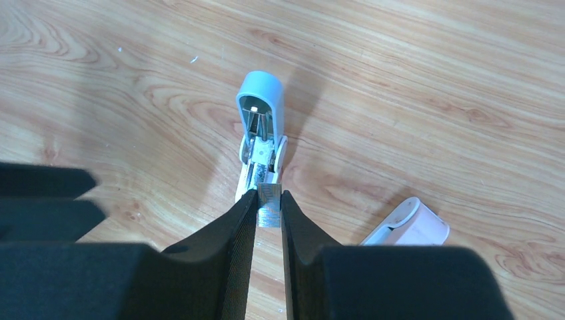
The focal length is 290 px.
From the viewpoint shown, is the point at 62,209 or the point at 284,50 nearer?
the point at 62,209

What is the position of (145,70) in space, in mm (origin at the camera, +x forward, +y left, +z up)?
(226, 106, 70)

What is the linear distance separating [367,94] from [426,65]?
4.2 cm

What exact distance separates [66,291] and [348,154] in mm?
191

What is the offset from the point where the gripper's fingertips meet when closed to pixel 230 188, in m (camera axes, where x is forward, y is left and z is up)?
(0.075, 0.032, -0.004)

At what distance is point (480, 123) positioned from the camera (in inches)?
7.45

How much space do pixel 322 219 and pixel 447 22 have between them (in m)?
0.158

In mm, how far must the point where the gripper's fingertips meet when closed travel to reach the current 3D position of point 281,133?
53

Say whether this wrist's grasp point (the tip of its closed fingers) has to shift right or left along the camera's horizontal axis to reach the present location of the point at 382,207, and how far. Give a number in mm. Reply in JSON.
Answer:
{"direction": "right", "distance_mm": 80}

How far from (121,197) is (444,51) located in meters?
0.270

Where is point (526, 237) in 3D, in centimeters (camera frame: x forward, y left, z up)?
(19.1, -16.6, -5.3)

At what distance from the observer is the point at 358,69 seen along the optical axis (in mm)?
199

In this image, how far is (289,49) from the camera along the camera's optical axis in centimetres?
20.5

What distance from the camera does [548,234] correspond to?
0.189 metres

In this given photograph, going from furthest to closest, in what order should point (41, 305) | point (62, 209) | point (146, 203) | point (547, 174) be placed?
point (146, 203) → point (547, 174) → point (62, 209) → point (41, 305)

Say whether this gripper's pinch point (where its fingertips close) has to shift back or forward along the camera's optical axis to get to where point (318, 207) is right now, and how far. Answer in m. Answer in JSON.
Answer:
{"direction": "forward", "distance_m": 0.064}

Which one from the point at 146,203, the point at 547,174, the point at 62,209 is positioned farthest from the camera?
the point at 146,203

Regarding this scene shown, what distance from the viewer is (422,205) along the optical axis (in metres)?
0.182

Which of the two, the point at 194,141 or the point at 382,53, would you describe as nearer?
the point at 382,53

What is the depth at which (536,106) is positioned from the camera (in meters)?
0.183

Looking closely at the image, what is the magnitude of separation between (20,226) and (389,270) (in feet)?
0.514

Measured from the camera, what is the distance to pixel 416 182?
20.0 cm

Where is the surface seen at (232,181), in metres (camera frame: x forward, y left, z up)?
(0.223, 0.036, -0.018)

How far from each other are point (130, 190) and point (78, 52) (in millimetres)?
122

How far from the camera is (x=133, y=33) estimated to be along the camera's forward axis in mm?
224

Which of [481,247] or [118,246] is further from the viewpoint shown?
[481,247]

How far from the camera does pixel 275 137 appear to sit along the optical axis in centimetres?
17.6
